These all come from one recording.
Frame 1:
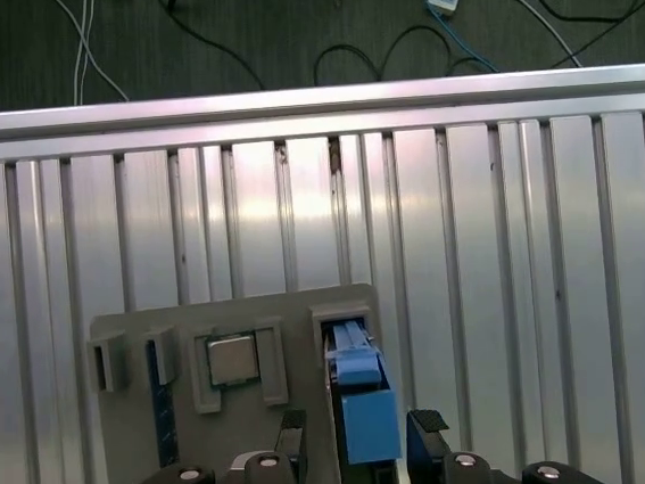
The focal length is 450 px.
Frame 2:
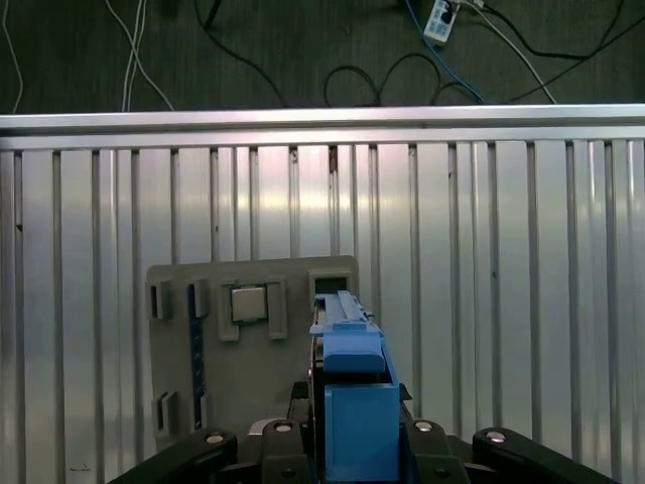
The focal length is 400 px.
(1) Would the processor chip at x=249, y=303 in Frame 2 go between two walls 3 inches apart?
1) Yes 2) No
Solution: 1) Yes
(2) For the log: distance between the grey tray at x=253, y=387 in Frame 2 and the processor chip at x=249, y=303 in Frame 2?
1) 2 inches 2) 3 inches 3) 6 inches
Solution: 2) 3 inches
